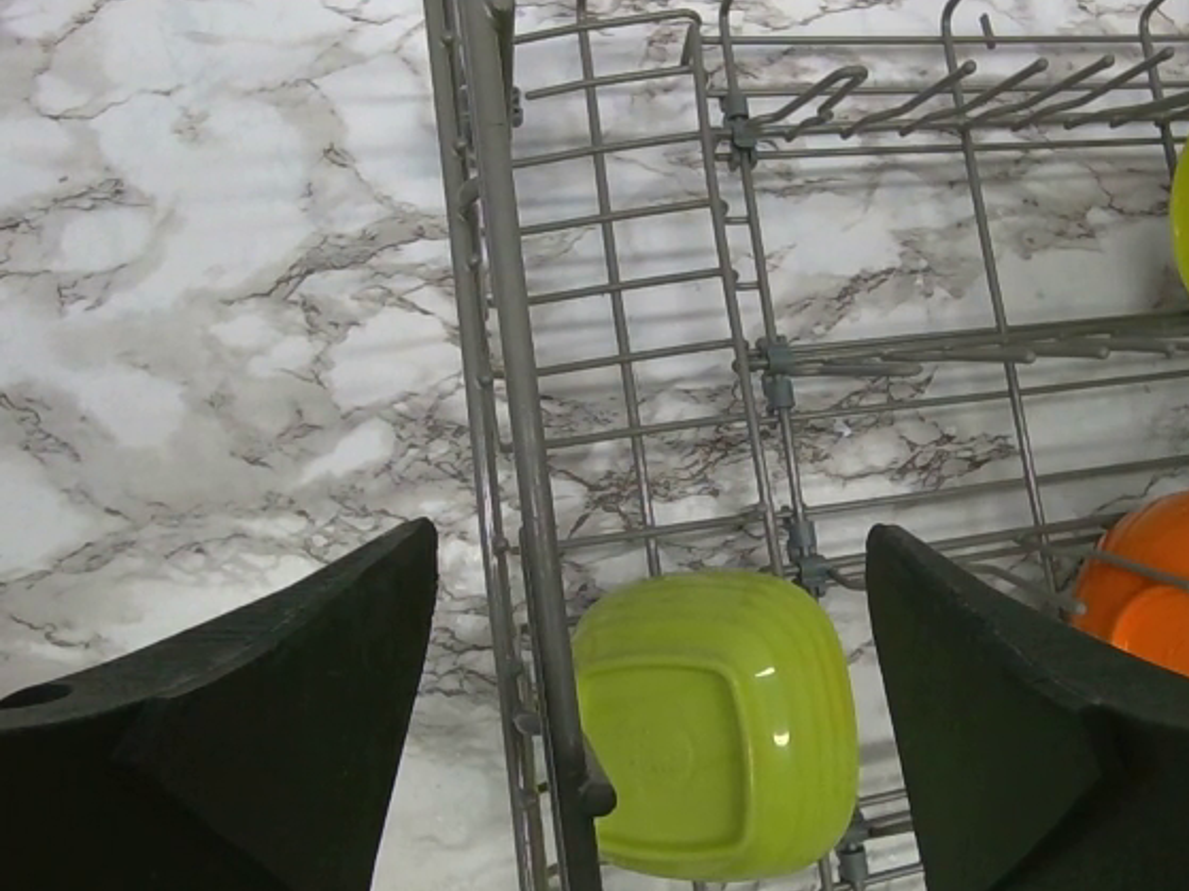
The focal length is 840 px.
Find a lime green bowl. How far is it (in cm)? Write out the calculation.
Location: (713, 719)
Endpoints: (700, 573), (738, 881)
Apparent size = √((738 - 700)² + (881 - 573)²) = 310 px
Physical size ≈ 9.3 cm
Depth = focal length · physical size / apparent size = 840 · 9.3 / 310 = 25.2 cm
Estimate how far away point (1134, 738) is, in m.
0.06
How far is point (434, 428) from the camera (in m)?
0.35
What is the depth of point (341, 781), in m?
0.11
